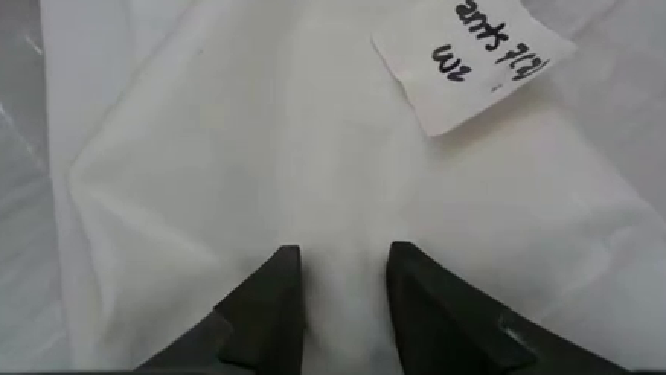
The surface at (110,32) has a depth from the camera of fourteen centimetres.
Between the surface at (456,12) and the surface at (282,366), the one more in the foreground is the surface at (282,366).
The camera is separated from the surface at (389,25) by thirteen centimetres.
